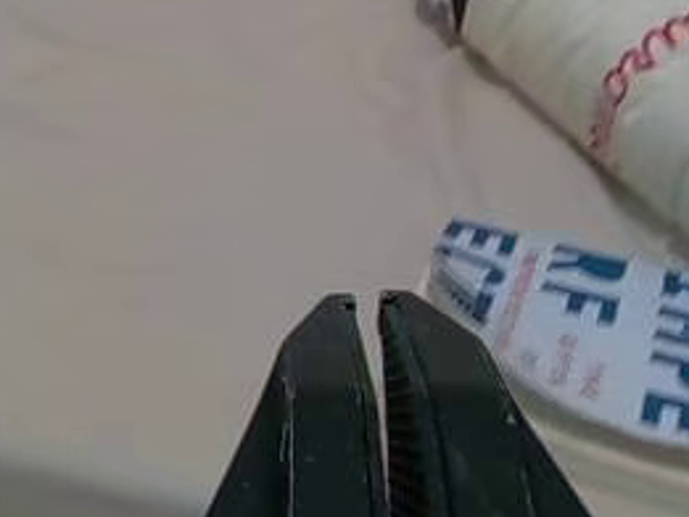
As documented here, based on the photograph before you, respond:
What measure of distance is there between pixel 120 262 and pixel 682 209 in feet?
1.020

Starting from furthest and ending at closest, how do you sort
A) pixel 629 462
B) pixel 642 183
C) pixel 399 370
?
pixel 642 183, pixel 629 462, pixel 399 370

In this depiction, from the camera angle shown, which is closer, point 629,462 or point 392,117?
point 629,462

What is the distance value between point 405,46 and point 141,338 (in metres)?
0.319

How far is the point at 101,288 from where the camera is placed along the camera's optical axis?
1.930ft

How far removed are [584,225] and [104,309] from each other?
275mm

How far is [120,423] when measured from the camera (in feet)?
1.732

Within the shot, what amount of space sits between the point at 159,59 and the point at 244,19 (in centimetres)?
7.6

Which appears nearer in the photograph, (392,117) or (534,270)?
(534,270)

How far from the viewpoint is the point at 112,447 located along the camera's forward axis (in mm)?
520

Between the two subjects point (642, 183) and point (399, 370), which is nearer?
point (399, 370)

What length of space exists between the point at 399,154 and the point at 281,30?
0.173 m

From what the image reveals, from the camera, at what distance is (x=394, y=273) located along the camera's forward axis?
59.5 cm

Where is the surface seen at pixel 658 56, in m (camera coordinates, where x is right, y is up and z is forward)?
(0.172, 0.112, 0.592)

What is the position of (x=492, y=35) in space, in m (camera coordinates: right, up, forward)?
(0.097, 0.148, 0.703)

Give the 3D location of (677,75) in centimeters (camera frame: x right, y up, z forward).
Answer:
(17.8, 9.9, 58.1)

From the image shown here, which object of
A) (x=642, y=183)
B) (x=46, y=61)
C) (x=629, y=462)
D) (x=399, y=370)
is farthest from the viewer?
(x=46, y=61)

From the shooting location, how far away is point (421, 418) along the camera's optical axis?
0.281ft

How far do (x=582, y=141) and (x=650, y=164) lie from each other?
0.068 m

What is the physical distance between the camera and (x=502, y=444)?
8.3cm

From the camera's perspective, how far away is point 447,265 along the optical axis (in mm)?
584

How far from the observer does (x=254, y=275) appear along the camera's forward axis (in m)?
0.595

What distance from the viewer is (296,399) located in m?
0.087
